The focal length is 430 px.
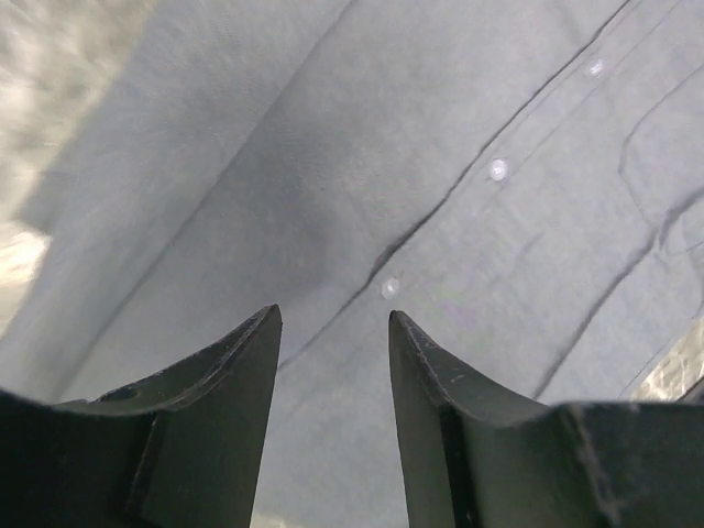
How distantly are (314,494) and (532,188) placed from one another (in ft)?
0.734

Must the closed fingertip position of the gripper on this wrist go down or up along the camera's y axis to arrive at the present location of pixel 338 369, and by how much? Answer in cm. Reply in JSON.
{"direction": "down", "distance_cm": 3.9}

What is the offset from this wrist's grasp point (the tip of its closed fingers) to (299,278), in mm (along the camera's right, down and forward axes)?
(-20, -12, 71)

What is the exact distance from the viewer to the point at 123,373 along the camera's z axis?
7.99 inches

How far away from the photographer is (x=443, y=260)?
24.7 cm

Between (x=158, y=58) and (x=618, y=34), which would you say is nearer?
(x=158, y=58)

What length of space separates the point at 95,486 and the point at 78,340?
172 mm

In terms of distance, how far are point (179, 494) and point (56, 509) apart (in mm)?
27

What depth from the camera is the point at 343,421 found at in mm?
246

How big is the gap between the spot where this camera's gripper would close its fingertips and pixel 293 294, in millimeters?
75

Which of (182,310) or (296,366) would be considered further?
(296,366)

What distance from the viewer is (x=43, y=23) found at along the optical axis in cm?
16.7

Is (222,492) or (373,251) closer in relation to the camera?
(222,492)

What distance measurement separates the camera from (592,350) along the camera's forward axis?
30.8 centimetres

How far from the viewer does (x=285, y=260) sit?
0.217 metres

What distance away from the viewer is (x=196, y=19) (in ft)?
0.605

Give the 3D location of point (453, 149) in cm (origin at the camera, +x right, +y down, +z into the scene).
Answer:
(5.7, -6.5, 23.6)

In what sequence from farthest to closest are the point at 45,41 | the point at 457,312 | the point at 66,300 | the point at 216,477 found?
the point at 457,312
the point at 66,300
the point at 45,41
the point at 216,477

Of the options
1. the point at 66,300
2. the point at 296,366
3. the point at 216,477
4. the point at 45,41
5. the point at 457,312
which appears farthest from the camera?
the point at 457,312

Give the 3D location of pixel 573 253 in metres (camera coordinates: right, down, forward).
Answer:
(0.147, -0.009, 0.282)

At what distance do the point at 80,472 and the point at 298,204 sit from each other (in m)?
0.175

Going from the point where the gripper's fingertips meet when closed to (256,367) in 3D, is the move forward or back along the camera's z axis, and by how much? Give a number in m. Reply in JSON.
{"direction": "back", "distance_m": 0.036}

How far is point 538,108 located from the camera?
251 millimetres

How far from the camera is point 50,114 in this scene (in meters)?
0.174

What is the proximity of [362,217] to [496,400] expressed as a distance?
160 mm

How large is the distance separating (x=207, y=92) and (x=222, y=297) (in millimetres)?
95

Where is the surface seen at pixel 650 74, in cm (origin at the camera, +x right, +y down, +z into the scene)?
(19.3, -12.4, 27.4)
